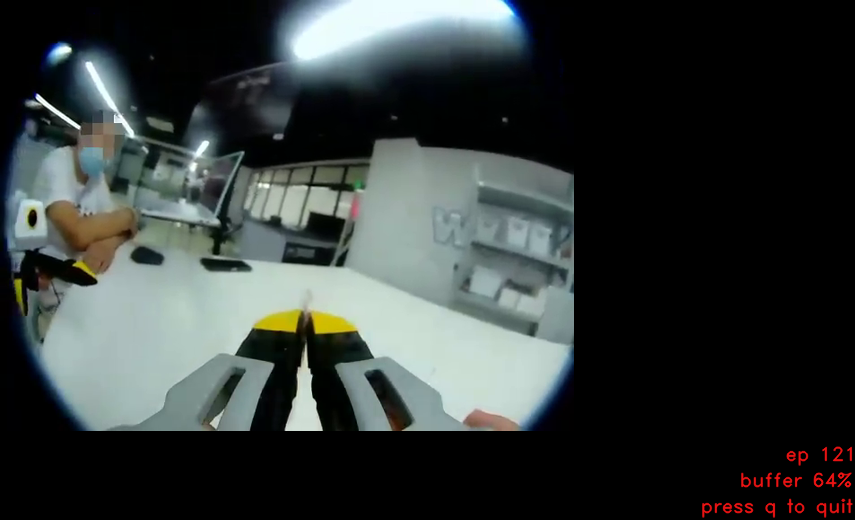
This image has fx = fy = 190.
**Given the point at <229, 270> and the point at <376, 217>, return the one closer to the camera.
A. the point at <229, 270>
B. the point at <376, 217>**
A.

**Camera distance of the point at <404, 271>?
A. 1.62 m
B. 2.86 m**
B.

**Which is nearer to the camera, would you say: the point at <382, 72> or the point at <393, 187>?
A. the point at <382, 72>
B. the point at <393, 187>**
A.

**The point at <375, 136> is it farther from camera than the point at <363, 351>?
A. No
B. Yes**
B.

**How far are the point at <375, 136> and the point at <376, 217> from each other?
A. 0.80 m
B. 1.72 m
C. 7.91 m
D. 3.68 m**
B.

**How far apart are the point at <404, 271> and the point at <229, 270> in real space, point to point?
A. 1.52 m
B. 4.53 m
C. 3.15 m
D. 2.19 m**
C.

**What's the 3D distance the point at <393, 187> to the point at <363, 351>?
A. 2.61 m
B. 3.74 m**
B.

